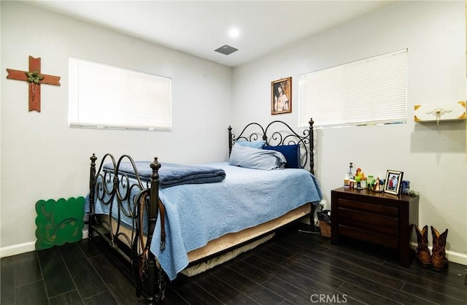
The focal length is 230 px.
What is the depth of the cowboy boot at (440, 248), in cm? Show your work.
Opposite edges: (436, 229), (436, 269)
Actual span ≈ 34.9 cm
Apparent span = 269 − 229 = 40 px
Depth = focal length × actual span / apparent span = 230 × 34.9 / 40 = 200.7 cm
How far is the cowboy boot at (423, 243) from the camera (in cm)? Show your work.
Opposite edges: (424, 226), (428, 267)
Actual span ≈ 37.4 cm
Apparent span = √((428 − 424)² + (267 − 226)²) = 41 px
Depth = focal length × actual span / apparent span = 230 × 37.4 / 41 = 209.8 cm
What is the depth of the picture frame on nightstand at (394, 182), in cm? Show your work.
Opposite edges: (395, 170), (391, 194)
Actual span ≈ 24.3 cm
Apparent span = √((395 − 391)² + (194 − 170)²) = 24 px
Depth = focal length × actual span / apparent span = 230 × 24.3 / 24 = 232.9 cm
